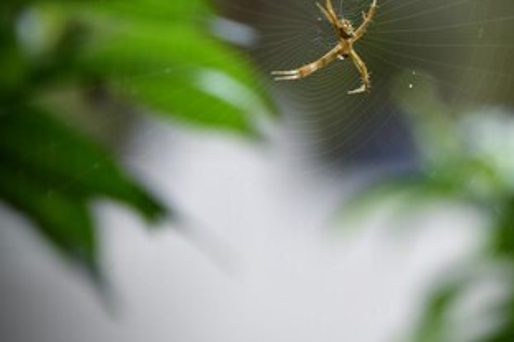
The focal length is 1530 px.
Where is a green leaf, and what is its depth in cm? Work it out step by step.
Pixel: (167, 58)
Endpoints: (81, 43), (255, 73)
Span in pixels = √((255 - 81)² + (73 - 43)²) = 177 px
Real span ≈ 4.5 cm
Distance = focal length · real span / span in pixels = 1530 · 4.5 / 177 = 38.9 cm
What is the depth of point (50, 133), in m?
0.374
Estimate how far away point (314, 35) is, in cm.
51.1
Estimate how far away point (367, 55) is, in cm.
52.3
